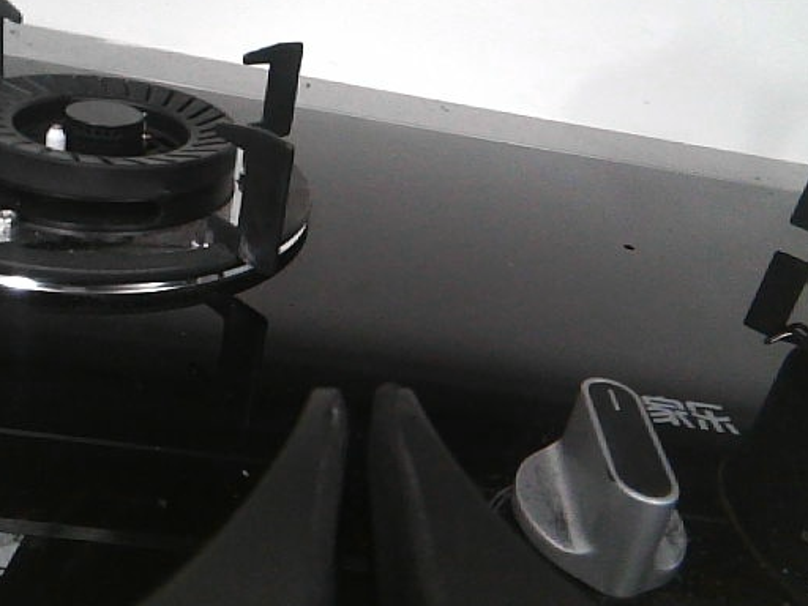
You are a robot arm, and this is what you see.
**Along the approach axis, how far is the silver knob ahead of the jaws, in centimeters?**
4.6 centimetres

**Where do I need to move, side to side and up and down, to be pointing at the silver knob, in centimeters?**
5.6 centimetres right, 4.4 centimetres down

